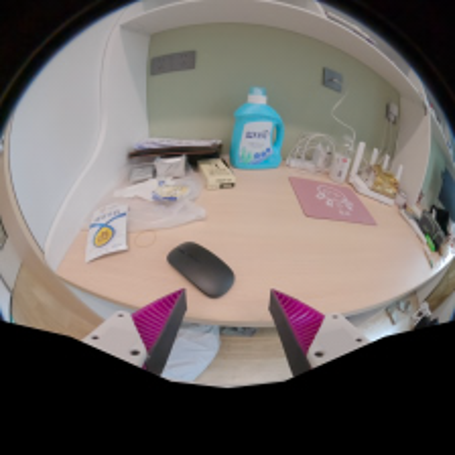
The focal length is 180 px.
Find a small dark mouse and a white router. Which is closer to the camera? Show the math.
Small dark mouse: pixel (200, 267), depth ≈ 24.5 cm
White router: pixel (360, 187), depth ≈ 49.4 cm
Depths: 24.5 < 49.4
Closer: small dark mouse
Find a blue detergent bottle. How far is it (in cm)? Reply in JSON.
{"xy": [252, 147], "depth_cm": 50.2}
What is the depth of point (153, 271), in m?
0.257
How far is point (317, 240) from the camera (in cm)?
32.5
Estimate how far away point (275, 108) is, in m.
0.520
